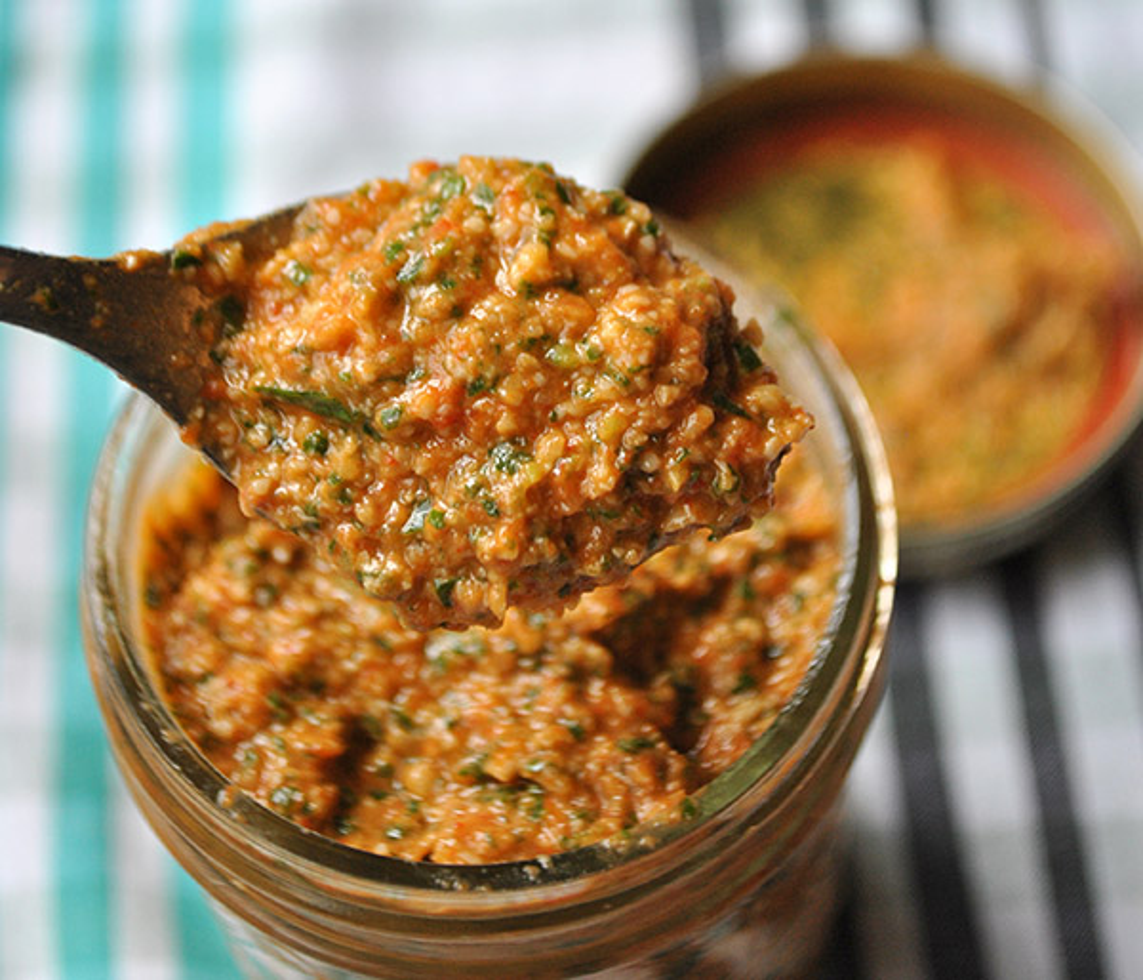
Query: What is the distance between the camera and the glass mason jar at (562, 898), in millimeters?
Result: 203 mm
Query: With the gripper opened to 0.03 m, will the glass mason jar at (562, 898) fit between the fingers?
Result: No
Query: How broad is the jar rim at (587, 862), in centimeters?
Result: 7.3 cm
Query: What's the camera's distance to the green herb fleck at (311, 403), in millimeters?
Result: 205 mm
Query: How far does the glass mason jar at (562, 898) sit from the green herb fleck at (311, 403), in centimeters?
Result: 4.9 cm
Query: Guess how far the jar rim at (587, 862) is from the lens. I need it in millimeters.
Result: 203 mm
